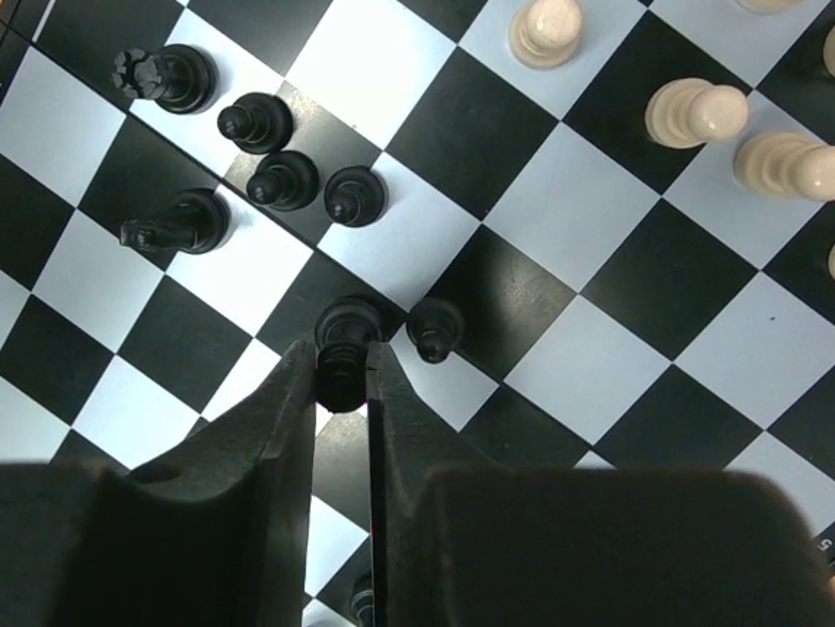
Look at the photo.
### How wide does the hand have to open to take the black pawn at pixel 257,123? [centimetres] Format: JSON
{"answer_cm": 1.5}

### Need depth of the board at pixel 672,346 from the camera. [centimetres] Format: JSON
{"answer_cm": 16.4}

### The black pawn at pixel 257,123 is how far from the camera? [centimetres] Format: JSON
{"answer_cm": 15.4}

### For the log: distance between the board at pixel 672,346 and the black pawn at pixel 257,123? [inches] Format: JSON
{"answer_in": 4.8}

